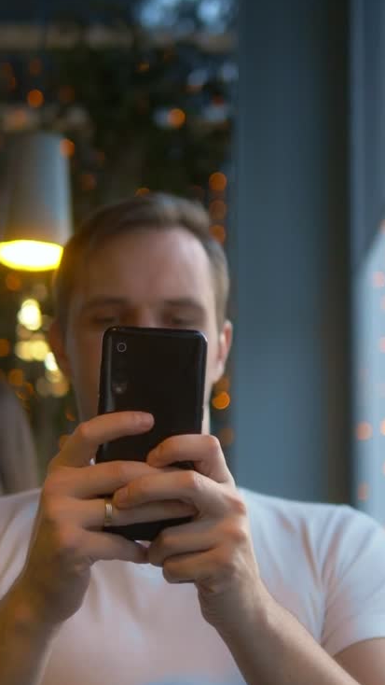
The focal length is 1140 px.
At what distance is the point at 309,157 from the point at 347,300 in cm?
52

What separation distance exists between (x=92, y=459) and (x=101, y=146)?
372cm

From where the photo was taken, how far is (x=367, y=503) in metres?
3.79

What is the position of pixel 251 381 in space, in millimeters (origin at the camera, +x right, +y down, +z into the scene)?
(198, 131, 3869)

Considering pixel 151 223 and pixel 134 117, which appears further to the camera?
pixel 134 117

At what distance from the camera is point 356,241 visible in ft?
12.7

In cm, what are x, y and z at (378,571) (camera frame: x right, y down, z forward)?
(22, 27, 137)

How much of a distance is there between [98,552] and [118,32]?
4243 millimetres

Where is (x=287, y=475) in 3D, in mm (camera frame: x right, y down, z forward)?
(317, 443, 3821)

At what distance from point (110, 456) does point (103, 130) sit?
3.86 meters

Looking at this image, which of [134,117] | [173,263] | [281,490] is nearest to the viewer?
[173,263]

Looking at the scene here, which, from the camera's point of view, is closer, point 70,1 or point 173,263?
point 173,263

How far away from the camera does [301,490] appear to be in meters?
3.82

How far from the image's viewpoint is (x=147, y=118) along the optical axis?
15.8 feet

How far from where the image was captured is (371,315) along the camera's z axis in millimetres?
3896

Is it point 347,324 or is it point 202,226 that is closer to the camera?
point 202,226

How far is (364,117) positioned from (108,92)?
1401 millimetres

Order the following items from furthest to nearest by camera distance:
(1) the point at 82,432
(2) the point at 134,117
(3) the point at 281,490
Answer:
(2) the point at 134,117, (3) the point at 281,490, (1) the point at 82,432

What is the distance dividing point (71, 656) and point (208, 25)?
4.41m

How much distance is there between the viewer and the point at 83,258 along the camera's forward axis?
149 cm

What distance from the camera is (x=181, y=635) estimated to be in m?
1.27

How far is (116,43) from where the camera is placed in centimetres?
494

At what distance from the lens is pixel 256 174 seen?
13.0ft
